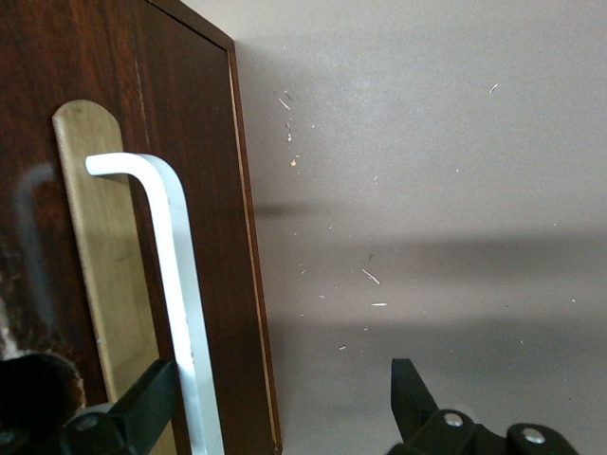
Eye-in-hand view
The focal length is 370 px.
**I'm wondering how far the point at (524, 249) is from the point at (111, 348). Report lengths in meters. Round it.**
The distance is about 0.25 meters.

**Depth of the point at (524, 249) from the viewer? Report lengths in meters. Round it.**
0.25 meters or so.

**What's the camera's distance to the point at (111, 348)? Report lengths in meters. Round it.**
Around 0.14 meters.

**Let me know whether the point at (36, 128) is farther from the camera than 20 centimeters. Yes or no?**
No.

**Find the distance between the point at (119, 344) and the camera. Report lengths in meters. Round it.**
It's 0.14 meters away.

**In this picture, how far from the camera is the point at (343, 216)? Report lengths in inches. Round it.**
I'd say 11 inches.

